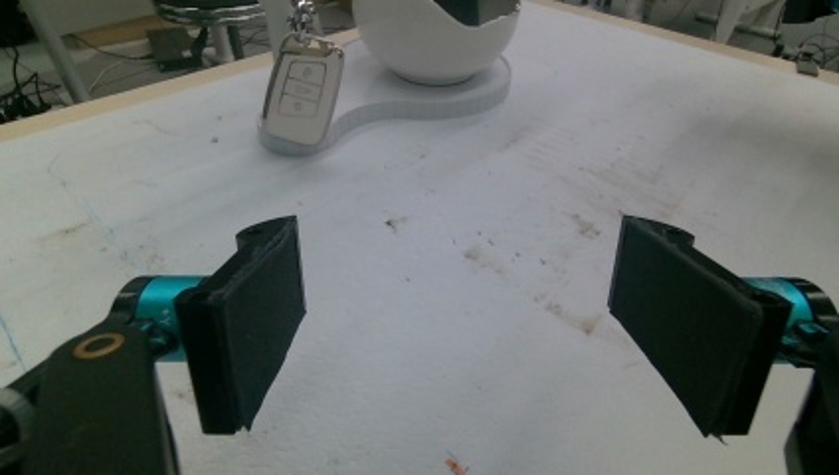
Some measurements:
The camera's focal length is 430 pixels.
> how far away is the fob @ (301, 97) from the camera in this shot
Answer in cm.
Maybe 28.5 cm.
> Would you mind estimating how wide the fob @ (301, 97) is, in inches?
Maybe 1.7 in.
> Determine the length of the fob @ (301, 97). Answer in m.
It's 0.066 m long.
